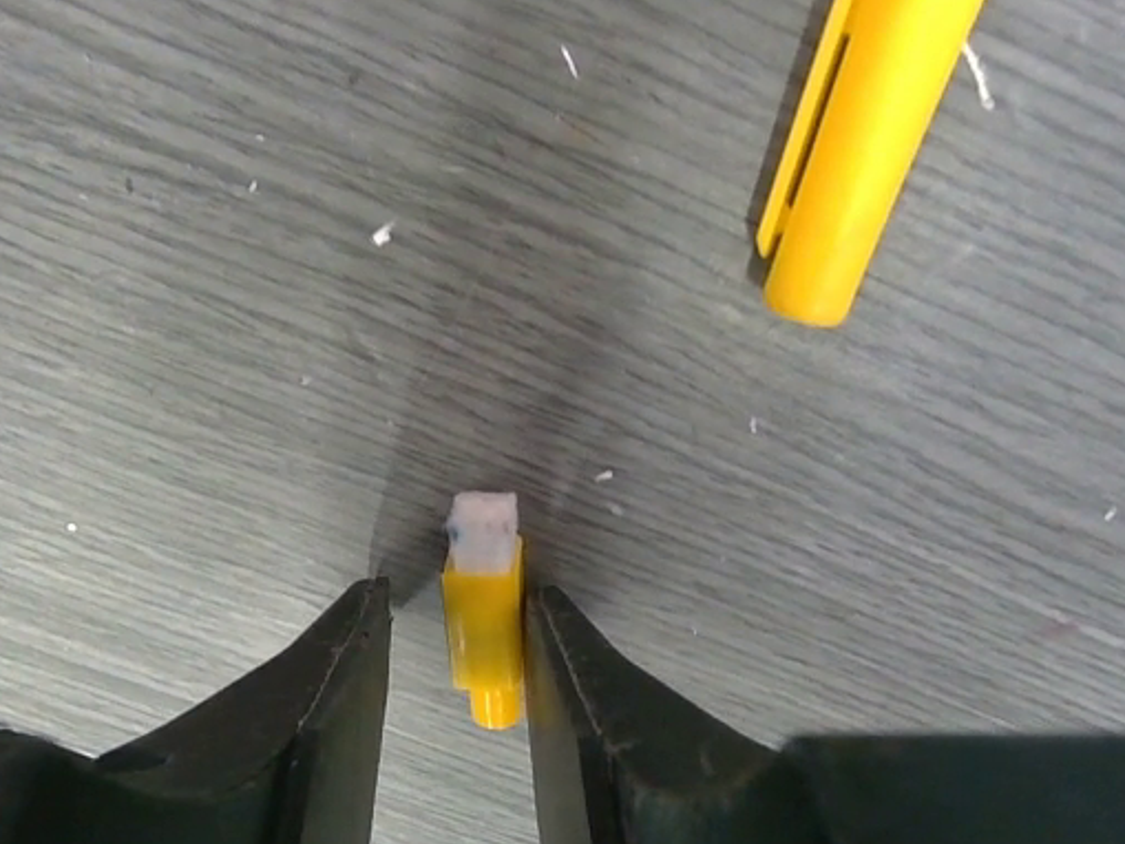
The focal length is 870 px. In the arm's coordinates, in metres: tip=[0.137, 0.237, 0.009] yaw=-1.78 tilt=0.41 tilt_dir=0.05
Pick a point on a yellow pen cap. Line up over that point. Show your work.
Yellow pen cap: pixel (905, 14)
Where the gripper would land: (455, 602)
Error right in the picture ≈ 0.052 m
Error up in the picture ≈ 0.089 m
Picture right, in the arm's axes = (cos(yaw), sin(yaw)) = (cos(-1.78), sin(-1.78)) = (-0.208, -0.978)
Picture up, in the arm's axes = (-sin(yaw), cos(yaw)) = (0.978, -0.208)
Move = error right * picture right + error up * picture up = 0.052 * (-0.208, -0.978) + 0.089 * (0.978, -0.208) = (0.076, -0.069) m
New position = tip + move = (0.137, 0.237) + (0.076, -0.069) = (0.213, 0.168) m
Length of the move = sqrt(0.076^2 + (-0.069)^2) = 0.103 m
Lined up to begin with (within 0.02 m)? 0.103 >= 0.02, so no
